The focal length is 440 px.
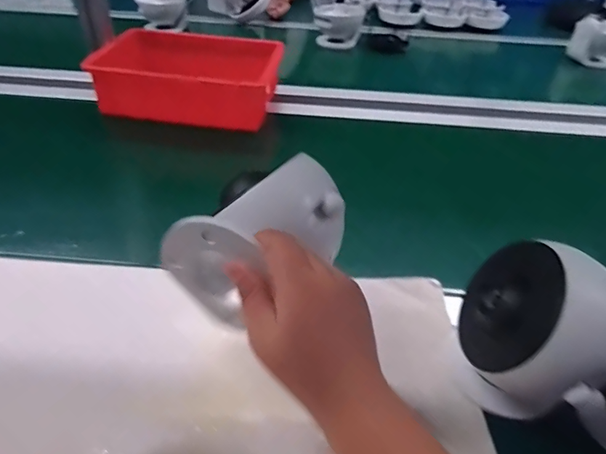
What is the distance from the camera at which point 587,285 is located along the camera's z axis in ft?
0.997

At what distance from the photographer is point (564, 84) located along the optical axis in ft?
3.582

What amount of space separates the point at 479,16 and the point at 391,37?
258 millimetres

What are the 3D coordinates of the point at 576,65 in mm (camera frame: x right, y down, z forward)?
(627, -372, 1059)

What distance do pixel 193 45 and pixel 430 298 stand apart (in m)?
0.618

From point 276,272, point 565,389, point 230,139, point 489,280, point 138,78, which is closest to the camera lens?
point 276,272

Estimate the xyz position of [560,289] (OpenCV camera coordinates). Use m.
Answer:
(0.169, 0.042, 0.303)

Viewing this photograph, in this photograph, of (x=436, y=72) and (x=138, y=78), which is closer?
(x=138, y=78)

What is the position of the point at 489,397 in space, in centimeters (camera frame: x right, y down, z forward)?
(15.2, 14.1, 37.2)

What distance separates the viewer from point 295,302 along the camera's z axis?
25.6 centimetres

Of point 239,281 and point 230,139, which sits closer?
point 239,281

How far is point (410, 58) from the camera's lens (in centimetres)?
120.9

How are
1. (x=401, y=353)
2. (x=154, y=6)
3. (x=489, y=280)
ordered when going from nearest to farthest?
(x=489, y=280)
(x=401, y=353)
(x=154, y=6)

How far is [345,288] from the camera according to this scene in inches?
10.52

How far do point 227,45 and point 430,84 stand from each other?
0.697 metres

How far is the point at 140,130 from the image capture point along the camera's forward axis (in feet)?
2.394

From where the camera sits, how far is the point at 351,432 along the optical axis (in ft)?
0.870

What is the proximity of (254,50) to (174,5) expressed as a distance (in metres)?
0.388

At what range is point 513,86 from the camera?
49.29 inches

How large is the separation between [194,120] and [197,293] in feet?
1.603

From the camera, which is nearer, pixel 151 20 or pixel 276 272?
pixel 276 272

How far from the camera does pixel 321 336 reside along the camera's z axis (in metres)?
0.263

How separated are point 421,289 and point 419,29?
37.14 inches
